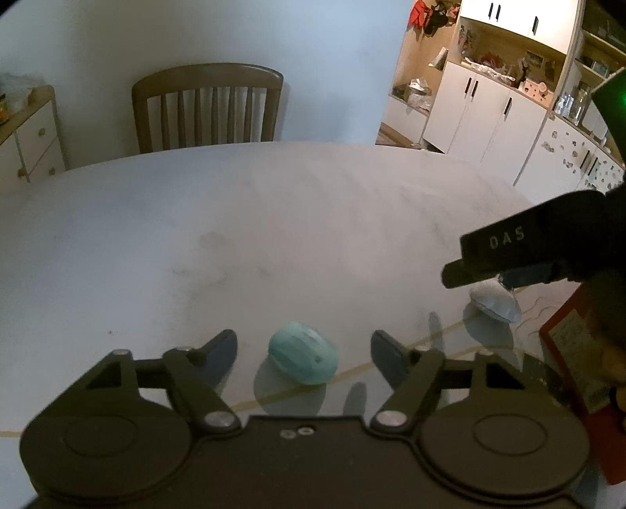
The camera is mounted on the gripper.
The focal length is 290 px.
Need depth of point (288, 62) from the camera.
82.9 centimetres
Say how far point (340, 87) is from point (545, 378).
112.8 centimetres
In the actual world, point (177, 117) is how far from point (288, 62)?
42.6 centimetres
